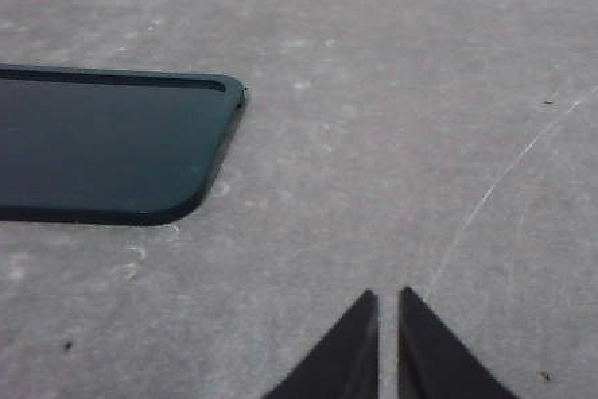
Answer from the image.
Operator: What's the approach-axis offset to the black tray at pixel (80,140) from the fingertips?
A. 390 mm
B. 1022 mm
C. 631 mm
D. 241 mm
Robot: D
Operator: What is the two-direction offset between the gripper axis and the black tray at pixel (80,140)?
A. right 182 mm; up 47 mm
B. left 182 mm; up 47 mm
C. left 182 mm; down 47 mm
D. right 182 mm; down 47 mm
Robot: C
